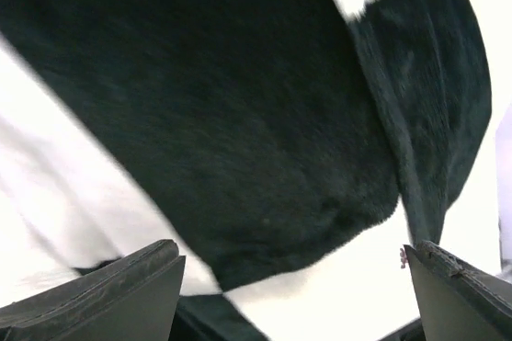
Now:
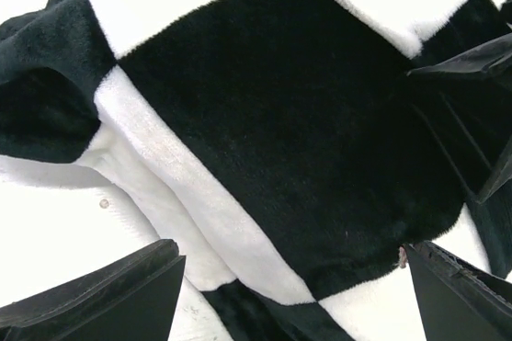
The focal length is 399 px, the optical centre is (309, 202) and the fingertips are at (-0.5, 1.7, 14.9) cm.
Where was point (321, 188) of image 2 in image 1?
[238, 166]
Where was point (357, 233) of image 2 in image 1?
[278, 219]
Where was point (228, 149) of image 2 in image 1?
[113, 99]
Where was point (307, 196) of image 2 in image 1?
[220, 173]
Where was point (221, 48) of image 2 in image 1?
out of view
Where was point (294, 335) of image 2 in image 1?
[193, 322]
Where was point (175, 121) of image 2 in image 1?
[29, 47]
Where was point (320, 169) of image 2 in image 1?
[239, 142]
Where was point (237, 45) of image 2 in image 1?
out of view
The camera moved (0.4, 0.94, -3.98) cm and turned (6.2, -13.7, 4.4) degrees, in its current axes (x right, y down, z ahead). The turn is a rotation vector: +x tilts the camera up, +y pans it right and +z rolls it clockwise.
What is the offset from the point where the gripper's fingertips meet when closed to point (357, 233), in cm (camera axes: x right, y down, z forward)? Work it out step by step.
Same point in image 1: (278, 219)
Lens distortion: small
With the camera's turn undone = (278, 219) rotated by (-6.2, 13.7, -4.4) degrees = (377, 262)
Shift in y = 262 - 233 = 29 px
Pixels from centre = 262 - 202 = 60 px
Depth = (focal length * move down - pixels from centre * move ahead) / shift = (399 * 0.94 - 60 * (-3.98)) / 29 = (375.06 - (-238.8)) / 29 = 613.86 / 29 = 21.2 cm
Right of the camera = (x - centre x) * depth / focal length = (357 - 309) * 21.2 / 399 = 2.6 cm
Down from the camera = (y - centre y) * depth / focal length = (233 - 202) * 21.2 / 399 = 1.6 cm
From the fingertips = (right, down, depth) - fingertips = (2.6, 1.6, 21.2) - (-0.5, 1.7, 14.9) = (3.1, -0.1, 6.3) cm
Between the fingers? no
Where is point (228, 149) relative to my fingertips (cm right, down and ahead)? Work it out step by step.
Same point in image 1: (113, 99)
Lens distortion: small
With the camera's turn undone = (113, 99) rotated by (-6.2, 13.7, -4.4) degrees = (218, 161)
Shift in y = 161 - 149 = 12 px
Pixels from centre = 161 - 202 = -41 px
Depth = (focal length * move down - pixels from centre * move ahead) / shift = (399 * 0.94 - (-41) * (-3.98)) / 12 = (375.06 - 163.18) / 12 = 211.88 / 12 = 17.7 cm
Right of the camera = (x - centre x) * depth / focal length = (228 - 309) * 17.7 / 399 = -3.6 cm
Down from the camera = (y - centre y) * depth / focal length = (149 - 202) * 17.7 / 399 = -2.4 cm
From the fingertips = (right, down, depth) - fingertips = (-3.6, -2.4, 17.7) - (-0.5, 1.7, 14.9) = (-3.1, -4.1, 2.8) cm
Between the fingers? no
